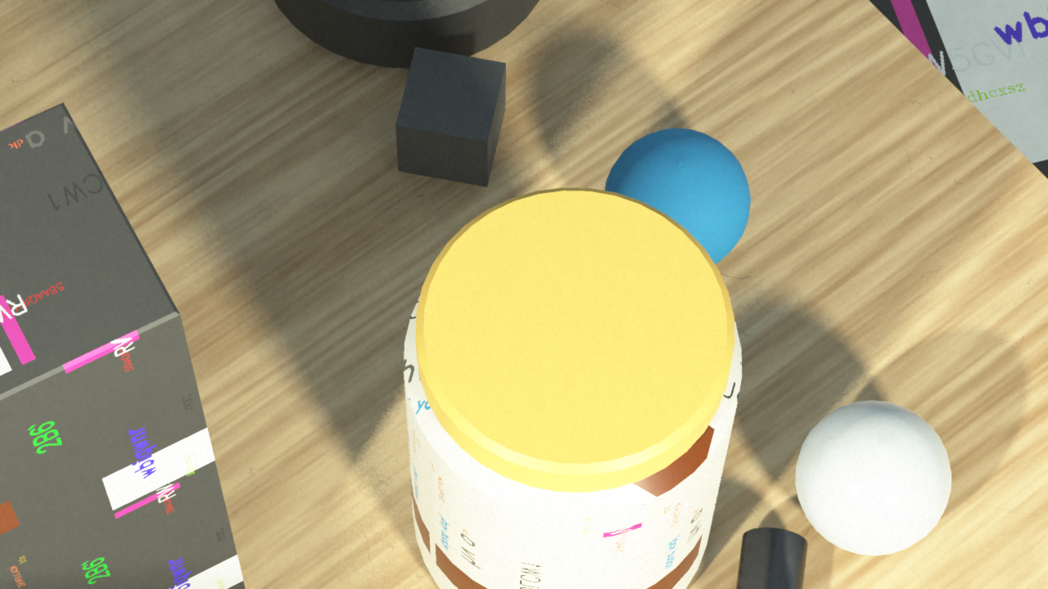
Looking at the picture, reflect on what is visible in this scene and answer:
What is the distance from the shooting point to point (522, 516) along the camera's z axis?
62.7 cm

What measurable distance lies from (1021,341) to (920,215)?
1.95 inches

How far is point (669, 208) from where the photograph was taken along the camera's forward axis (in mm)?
734

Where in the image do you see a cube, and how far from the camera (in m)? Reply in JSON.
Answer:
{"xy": [450, 116], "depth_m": 0.759}

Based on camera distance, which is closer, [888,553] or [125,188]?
[888,553]

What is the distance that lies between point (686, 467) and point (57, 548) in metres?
0.15

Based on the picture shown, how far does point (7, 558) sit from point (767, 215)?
0.904ft

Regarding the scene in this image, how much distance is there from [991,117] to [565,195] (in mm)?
1083

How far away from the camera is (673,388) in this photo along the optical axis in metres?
0.61

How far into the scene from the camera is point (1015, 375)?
2.477 ft

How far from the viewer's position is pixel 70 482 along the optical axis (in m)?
0.58

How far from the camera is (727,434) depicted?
2.103 feet

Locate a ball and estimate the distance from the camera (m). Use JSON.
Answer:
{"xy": [688, 185], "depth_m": 0.734}

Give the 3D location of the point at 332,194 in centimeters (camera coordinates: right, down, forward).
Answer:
(-5.8, -3.0, 77.9)

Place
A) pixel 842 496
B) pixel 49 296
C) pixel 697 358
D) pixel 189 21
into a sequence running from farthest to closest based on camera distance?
pixel 189 21 → pixel 842 496 → pixel 697 358 → pixel 49 296

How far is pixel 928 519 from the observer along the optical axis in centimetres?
70.4

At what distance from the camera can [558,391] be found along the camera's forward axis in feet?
2.02

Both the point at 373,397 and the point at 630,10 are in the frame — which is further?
the point at 630,10

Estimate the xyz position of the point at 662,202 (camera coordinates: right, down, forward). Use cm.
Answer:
(3.9, -2.6, 73.4)
